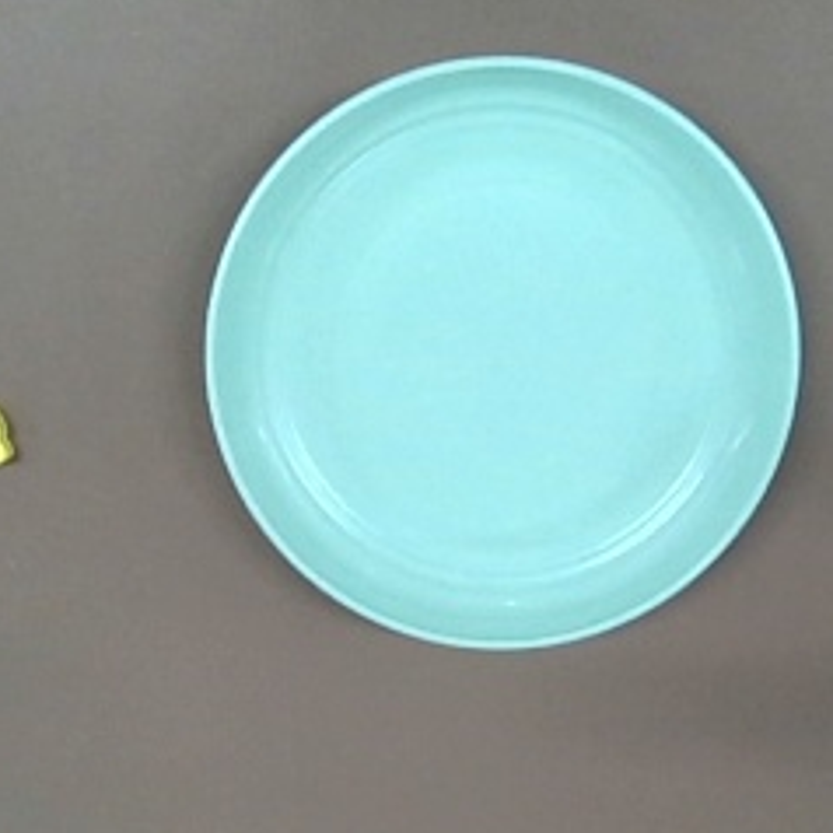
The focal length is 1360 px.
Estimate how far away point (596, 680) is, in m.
0.515
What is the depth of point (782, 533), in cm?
49.5
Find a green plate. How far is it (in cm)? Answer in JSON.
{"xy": [502, 348], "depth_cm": 47.2}
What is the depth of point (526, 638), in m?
0.487
